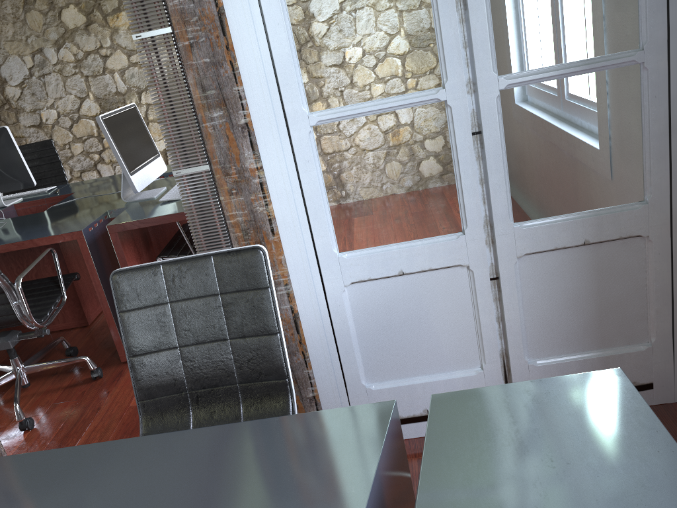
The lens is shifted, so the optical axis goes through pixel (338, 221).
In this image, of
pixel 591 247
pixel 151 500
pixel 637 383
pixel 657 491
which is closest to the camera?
pixel 657 491

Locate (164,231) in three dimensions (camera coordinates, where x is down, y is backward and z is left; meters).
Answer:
(0.06, -3.66, 1.09)

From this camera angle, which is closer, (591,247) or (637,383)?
(591,247)

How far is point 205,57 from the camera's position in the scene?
1.65m

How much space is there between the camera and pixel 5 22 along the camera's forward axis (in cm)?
450

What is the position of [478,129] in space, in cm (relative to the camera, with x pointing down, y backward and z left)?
(-27, -173, -41)

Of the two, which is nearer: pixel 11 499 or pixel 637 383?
pixel 11 499

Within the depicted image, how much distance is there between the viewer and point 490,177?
5.73 feet

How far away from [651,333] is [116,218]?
2341mm

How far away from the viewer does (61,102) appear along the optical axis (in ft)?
15.4

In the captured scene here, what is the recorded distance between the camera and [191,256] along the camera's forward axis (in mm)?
1540

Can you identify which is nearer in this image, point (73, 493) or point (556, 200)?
point (73, 493)

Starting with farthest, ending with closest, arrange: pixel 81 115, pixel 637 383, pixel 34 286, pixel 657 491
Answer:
pixel 81 115, pixel 34 286, pixel 637 383, pixel 657 491

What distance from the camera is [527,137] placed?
172 cm

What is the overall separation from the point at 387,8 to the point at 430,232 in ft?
2.20

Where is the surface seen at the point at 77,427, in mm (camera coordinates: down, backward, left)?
(895, -2539, 1131)

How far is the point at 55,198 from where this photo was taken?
147 inches

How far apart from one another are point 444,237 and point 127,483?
1.11 meters

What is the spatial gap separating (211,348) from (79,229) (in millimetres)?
1556

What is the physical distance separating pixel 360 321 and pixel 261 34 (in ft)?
3.12

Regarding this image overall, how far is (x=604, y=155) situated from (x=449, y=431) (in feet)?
3.40

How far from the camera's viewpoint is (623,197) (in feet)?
5.80

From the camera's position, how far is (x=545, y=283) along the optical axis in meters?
1.87
